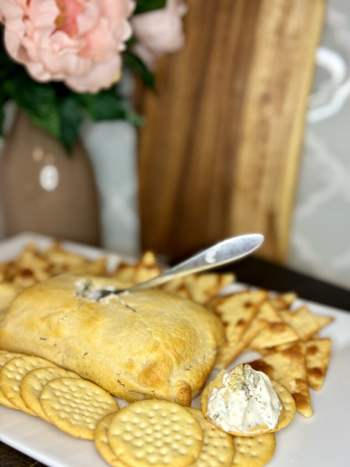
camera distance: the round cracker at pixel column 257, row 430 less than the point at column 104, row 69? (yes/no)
Yes
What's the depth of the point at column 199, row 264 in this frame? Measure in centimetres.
52.6 centimetres
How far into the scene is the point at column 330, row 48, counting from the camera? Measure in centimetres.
64.5 centimetres
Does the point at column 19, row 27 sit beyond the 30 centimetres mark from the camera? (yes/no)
Yes
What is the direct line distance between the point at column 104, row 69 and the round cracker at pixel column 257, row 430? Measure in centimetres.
29.9 centimetres
